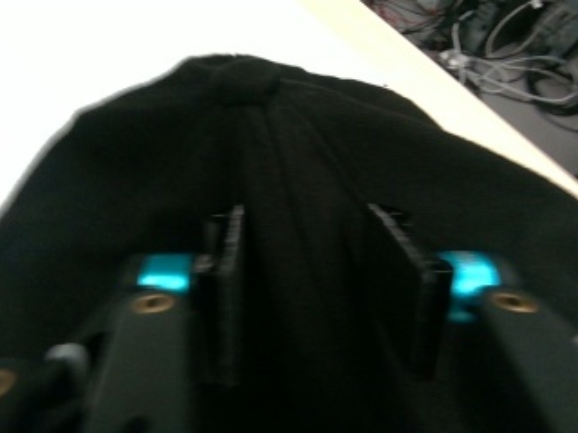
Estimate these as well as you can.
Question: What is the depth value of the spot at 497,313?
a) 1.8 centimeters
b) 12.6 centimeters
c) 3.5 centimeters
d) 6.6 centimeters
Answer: d)

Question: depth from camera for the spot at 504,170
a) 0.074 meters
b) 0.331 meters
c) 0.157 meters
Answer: c)

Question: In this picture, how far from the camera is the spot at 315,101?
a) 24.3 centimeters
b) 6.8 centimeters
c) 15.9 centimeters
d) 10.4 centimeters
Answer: c)

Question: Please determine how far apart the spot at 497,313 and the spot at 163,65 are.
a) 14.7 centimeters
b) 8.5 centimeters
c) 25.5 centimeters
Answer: c)

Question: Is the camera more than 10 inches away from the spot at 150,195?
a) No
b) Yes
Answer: a)

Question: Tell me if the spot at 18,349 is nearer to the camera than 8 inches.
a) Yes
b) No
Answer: a)

